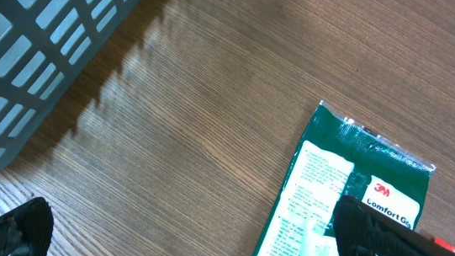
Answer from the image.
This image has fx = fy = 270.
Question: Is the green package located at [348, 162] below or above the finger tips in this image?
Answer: above

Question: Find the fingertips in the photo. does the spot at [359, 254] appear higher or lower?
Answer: lower

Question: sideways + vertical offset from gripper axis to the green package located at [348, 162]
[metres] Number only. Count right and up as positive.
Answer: 0.15, -0.08

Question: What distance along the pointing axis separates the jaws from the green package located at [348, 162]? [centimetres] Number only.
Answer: 15

